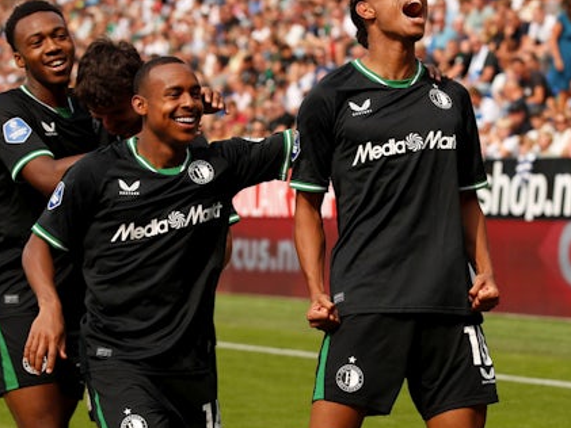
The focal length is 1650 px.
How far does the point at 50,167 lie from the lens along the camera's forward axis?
20.8 ft

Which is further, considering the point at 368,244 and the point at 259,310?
the point at 259,310

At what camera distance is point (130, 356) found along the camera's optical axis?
19.1 feet

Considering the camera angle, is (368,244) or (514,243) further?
(514,243)

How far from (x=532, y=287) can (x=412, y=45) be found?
1108 centimetres

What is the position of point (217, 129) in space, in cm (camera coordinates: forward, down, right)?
(2497, -129, -103)

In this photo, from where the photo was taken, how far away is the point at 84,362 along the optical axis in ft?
19.8

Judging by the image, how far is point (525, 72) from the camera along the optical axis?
65.8ft

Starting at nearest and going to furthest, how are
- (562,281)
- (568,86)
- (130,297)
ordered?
1. (130,297)
2. (562,281)
3. (568,86)

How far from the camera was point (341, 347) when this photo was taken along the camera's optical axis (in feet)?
19.3

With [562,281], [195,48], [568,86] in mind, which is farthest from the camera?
[195,48]

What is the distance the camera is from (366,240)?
5.88 meters

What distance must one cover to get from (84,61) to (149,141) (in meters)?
0.64

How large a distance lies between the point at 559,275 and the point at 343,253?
10.9 m

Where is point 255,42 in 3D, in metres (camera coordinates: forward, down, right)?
(26.50, -2.76, -0.48)

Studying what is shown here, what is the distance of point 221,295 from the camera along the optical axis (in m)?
20.8

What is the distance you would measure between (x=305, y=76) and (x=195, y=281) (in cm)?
1802

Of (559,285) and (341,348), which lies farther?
(559,285)

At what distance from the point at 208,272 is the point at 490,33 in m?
15.9

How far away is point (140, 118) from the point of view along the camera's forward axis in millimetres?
6485

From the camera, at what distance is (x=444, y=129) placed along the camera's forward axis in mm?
5903

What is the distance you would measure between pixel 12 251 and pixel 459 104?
1.89 metres

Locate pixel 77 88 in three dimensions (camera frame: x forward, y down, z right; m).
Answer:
(6.45, -0.49, -0.81)
